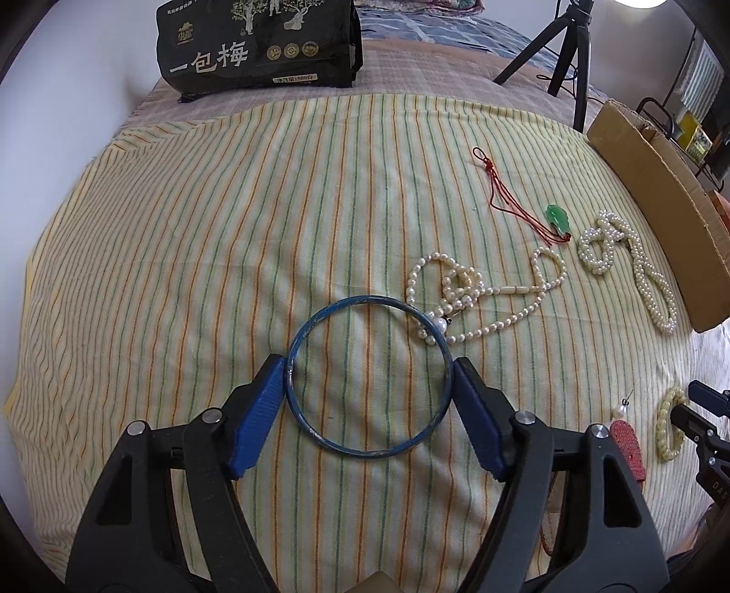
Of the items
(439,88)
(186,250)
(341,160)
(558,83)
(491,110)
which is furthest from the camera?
(558,83)

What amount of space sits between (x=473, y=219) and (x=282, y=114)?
17.1cm

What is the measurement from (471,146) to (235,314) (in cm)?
19.5

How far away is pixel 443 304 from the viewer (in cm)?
12.8

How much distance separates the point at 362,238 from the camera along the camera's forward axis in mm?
142

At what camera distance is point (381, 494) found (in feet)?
0.304

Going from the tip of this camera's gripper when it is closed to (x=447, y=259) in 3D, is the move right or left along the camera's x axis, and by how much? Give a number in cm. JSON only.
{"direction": "right", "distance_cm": 4.1}

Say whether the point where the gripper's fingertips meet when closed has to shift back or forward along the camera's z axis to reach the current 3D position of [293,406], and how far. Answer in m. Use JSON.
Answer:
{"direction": "back", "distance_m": 0.026}

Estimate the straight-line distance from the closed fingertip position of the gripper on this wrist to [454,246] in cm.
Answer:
7.4

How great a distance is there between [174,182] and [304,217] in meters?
0.113

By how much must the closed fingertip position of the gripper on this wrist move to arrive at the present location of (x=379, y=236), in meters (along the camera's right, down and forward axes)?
(0.007, -0.061, 0.013)

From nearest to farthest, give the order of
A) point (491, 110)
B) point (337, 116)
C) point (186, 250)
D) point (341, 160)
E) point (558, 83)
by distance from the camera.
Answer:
point (186, 250) → point (341, 160) → point (337, 116) → point (491, 110) → point (558, 83)

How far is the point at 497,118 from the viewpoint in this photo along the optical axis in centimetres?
21.1

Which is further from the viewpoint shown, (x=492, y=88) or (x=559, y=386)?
(x=492, y=88)

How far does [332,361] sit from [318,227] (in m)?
0.070

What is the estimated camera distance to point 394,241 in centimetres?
14.2

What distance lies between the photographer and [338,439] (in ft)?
0.334

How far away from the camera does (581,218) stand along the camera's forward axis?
159mm

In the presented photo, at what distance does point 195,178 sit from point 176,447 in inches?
6.82

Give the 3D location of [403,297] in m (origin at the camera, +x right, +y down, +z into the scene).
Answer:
(0.017, 0.004, 0.129)

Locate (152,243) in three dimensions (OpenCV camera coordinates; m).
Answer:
(-0.134, -0.028, 0.137)

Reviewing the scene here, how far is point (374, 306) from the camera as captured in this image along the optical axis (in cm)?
12.6

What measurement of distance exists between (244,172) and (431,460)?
0.634 ft

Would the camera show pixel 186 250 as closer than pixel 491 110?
Yes

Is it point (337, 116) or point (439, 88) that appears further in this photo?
point (439, 88)

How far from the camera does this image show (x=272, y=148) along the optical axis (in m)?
0.174

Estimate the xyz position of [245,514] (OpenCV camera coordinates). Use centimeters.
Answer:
(-5.3, 9.9, 8.4)
